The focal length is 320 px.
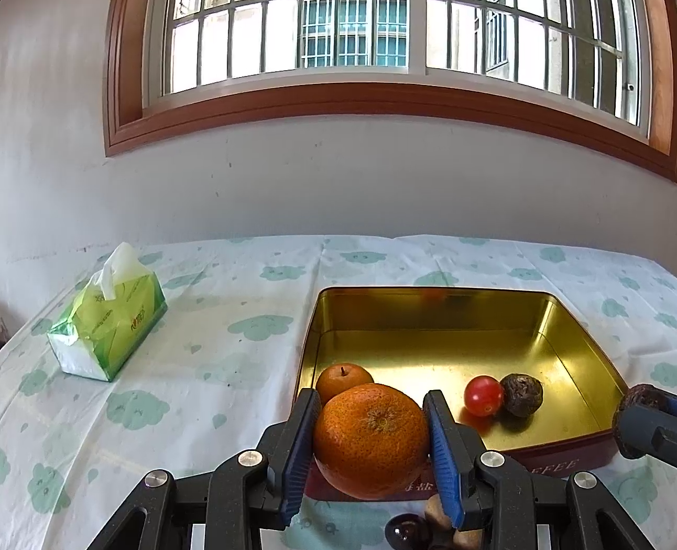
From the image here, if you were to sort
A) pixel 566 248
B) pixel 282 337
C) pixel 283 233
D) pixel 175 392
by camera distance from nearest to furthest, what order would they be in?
pixel 175 392
pixel 282 337
pixel 566 248
pixel 283 233

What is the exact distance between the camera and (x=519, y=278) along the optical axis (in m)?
0.41

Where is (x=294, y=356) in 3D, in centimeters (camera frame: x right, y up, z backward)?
(-4.0, -7.2, -28.1)

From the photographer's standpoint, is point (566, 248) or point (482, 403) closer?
point (482, 403)

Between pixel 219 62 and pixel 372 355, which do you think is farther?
pixel 219 62

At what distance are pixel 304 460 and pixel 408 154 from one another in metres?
0.62

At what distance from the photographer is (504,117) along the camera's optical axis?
53.9 centimetres

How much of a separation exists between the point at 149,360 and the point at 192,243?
0.34 meters

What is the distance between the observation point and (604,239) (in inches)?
24.13

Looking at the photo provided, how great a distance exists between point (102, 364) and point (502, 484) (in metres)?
0.33

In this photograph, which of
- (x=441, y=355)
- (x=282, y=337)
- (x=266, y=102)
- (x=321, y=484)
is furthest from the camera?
(x=266, y=102)

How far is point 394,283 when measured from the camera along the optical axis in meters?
0.40

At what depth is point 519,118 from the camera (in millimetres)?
533

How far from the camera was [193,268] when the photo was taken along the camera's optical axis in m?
0.47

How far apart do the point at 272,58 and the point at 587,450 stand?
0.99 meters

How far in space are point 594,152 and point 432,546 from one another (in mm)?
812

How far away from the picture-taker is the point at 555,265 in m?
0.46

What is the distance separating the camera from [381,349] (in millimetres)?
286

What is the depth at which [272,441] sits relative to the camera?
8.7 centimetres

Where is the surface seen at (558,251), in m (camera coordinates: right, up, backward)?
(0.405, 0.055, -0.499)

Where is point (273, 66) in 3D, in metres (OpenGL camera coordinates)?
(-0.190, 0.578, -0.743)

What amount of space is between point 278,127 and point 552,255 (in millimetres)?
582

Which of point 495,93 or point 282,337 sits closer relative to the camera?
point 282,337
